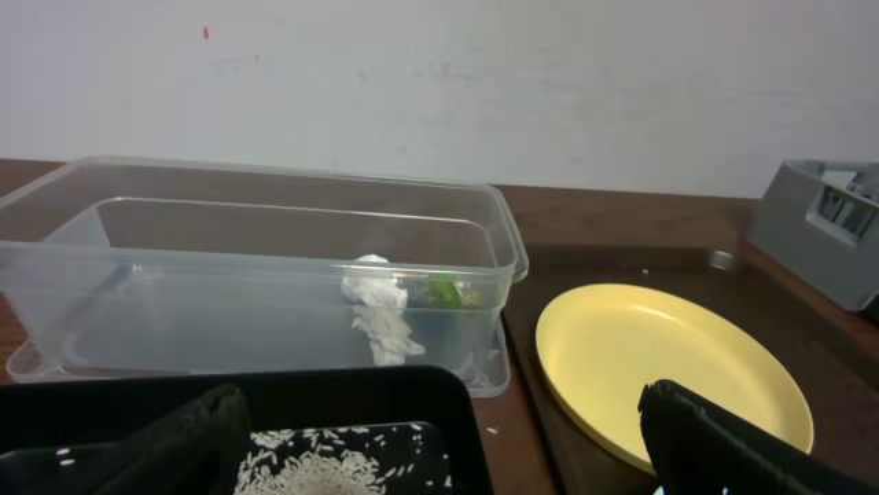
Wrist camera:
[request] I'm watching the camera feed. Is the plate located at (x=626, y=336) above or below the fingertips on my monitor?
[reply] Above.
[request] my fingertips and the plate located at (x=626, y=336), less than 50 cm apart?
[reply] Yes.
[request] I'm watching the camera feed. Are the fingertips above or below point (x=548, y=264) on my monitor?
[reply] Below.
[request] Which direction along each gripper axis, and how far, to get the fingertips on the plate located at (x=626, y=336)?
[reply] Right: 15.1 cm, down: 15.4 cm and forward: 22.6 cm.
